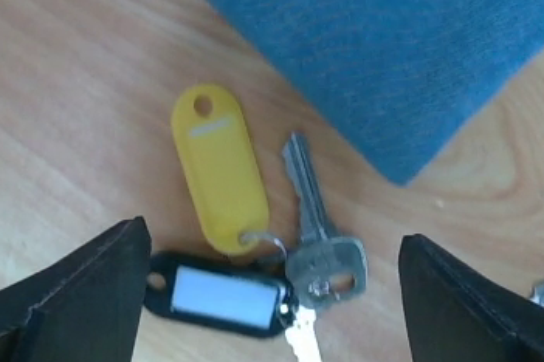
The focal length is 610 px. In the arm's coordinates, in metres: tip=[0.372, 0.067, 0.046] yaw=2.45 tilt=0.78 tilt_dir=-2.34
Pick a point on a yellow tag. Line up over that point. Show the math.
Yellow tag: pixel (220, 166)
Spot straight below the gripper: (264, 224)
Gap right in the picture ~ -0.012 m
Gap up in the picture ~ 0.017 m
Picture right, in the arm's axes = (cos(yaw), sin(yaw)) = (cos(2.45), sin(2.45)) = (-0.770, 0.638)
Picture up, in the arm's axes = (-sin(yaw), cos(yaw)) = (-0.638, -0.770)
Move = gap right * picture right + gap up * picture up = -0.012 * (-0.770, 0.638) + 0.017 * (-0.638, -0.770) = (-0.002, -0.021) m
Goal = tip + move = (0.372, 0.067) + (-0.002, -0.021) = (0.370, 0.046) m
Length of the move = sqrt((-0.002)**2 + (-0.021)**2) = 0.021 m
Lined up to begin with (within 0.02 m)? 0.021 >= 0.02, so no
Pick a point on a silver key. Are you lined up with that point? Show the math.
Silver key: pixel (306, 198)
Spot straight below the gripper: (264, 224)
Gap right in the picture ~ 0.012 m
Gap up in the picture ~ 0.007 m
Picture right, in the arm's axes = (cos(yaw), sin(yaw)) = (cos(2.45), sin(2.45)) = (-0.770, 0.638)
Picture up, in the arm's axes = (-sin(yaw), cos(yaw)) = (-0.638, -0.770)
Move = gap right * picture right + gap up * picture up = 0.012 * (-0.770, 0.638) + 0.007 * (-0.638, -0.770) = (-0.014, 0.002) m
Goal = tip + move = (0.372, 0.067) + (-0.014, 0.002) = (0.358, 0.069) m
Length of the move = sqrt((-0.014)**2 + 0.002**2) = 0.014 m
Lined up (within 0.02 m)? 0.014 < 0.02, so yes
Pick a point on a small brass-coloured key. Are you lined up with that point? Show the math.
Small brass-coloured key: pixel (306, 358)
Spot straight below the gripper: (264, 224)
Gap right in the picture ~ 0.014 m
Gap up in the picture ~ -0.043 m
Picture right, in the arm's axes = (cos(yaw), sin(yaw)) = (cos(2.45), sin(2.45)) = (-0.770, 0.638)
Picture up, in the arm's axes = (-sin(yaw), cos(yaw)) = (-0.638, -0.770)
Move = gap right * picture right + gap up * picture up = 0.014 * (-0.770, 0.638) + (-0.043) * (-0.638, -0.770) = (0.017, 0.042) m
Goal = tip + move = (0.372, 0.067) + (0.017, 0.042) = (0.389, 0.109) m
Length of the move = sqrt(0.017**2 + 0.042**2) = 0.045 m
Lined up (within 0.02 m)? 0.045 >= 0.02, so no
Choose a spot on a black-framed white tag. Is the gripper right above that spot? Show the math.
Black-framed white tag: pixel (217, 299)
Spot straight below the gripper: (264, 224)
Gap right in the picture ~ -0.013 m
Gap up in the picture ~ -0.022 m
Picture right, in the arm's axes = (cos(yaw), sin(yaw)) = (cos(2.45), sin(2.45)) = (-0.770, 0.638)
Picture up, in the arm's axes = (-sin(yaw), cos(yaw)) = (-0.638, -0.770)
Move = gap right * picture right + gap up * picture up = -0.013 * (-0.770, 0.638) + (-0.022) * (-0.638, -0.770) = (0.024, 0.009) m
Goal = tip + move = (0.372, 0.067) + (0.024, 0.009) = (0.396, 0.076) m
Length of the move = sqrt(0.024**2 + 0.009**2) = 0.026 m
Lined up (within 0.02 m)? 0.026 >= 0.02, so no
